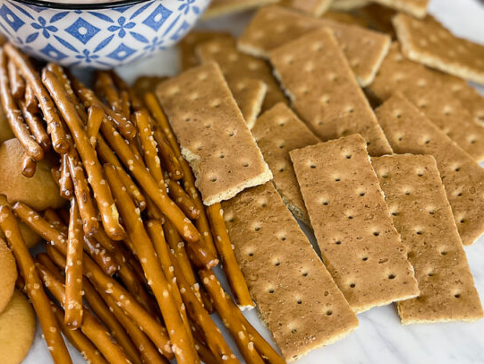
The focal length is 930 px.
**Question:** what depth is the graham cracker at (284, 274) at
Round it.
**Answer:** 32cm from the camera.

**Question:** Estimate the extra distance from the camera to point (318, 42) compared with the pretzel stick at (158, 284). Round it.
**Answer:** Point (318, 42) is farther by 9cm.

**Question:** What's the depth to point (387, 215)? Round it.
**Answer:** Looks like 33cm.

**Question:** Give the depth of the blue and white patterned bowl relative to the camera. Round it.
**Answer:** Its depth is about 35cm.

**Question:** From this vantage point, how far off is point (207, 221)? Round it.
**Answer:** About 34cm from the camera.

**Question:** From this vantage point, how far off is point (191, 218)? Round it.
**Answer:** It's 34cm away.

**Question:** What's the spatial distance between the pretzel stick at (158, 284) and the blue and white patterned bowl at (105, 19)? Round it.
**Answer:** I'd say 10cm.

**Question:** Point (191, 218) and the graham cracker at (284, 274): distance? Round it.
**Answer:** Roughly 4cm in a straight line.

